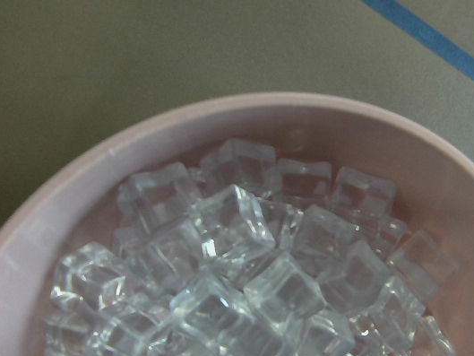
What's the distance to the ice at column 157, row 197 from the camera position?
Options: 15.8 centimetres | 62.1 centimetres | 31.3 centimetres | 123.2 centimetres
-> 15.8 centimetres
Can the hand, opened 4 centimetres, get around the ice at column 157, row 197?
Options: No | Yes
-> Yes
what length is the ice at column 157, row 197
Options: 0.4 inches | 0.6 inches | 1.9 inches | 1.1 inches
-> 1.1 inches
